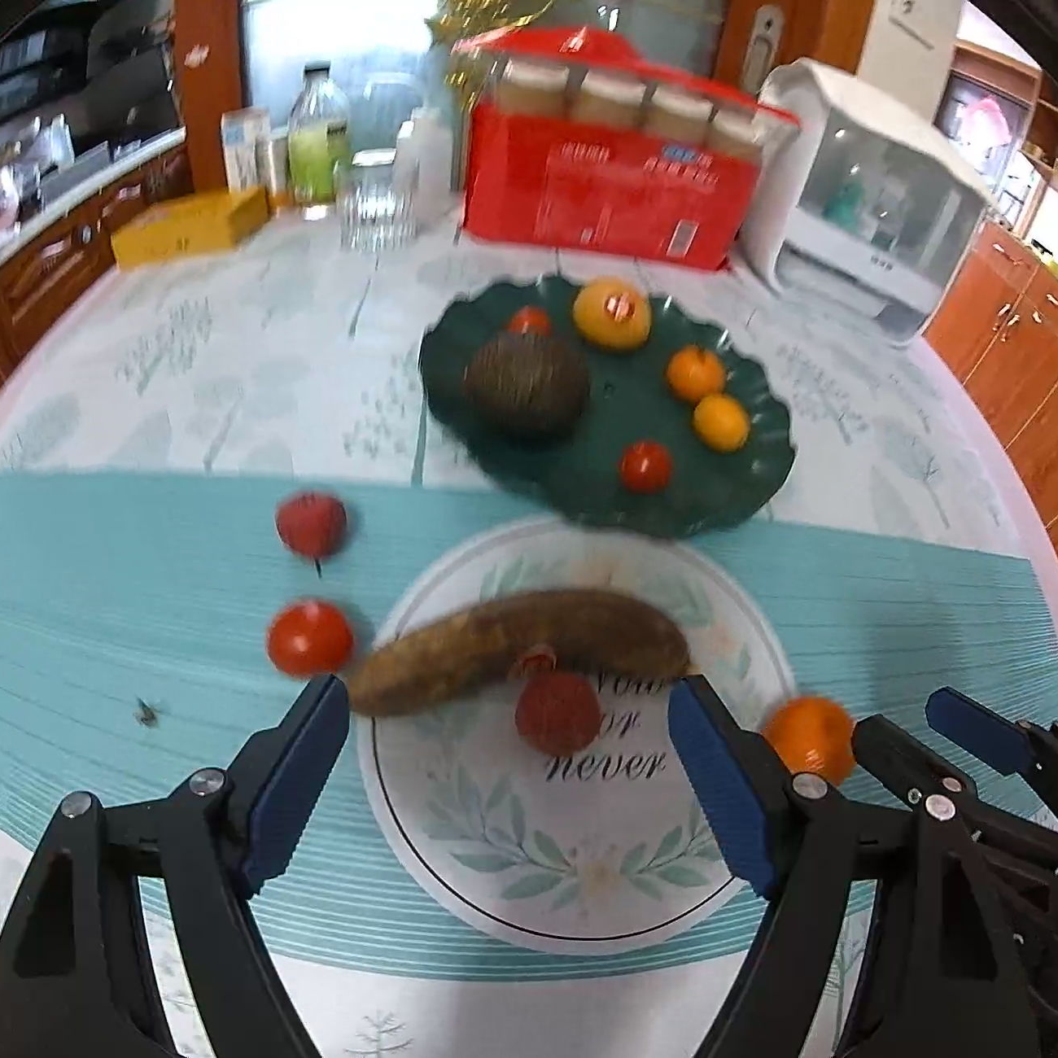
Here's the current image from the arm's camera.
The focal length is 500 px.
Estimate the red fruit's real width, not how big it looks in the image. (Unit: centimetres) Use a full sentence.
The breadth of the red fruit is about 3.4 cm.
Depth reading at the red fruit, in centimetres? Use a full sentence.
The camera's distance to the red fruit comes out to 17.9 cm.
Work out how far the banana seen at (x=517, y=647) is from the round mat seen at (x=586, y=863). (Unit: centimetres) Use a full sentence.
The vector from the banana to the round mat has a length of 9.4 cm.
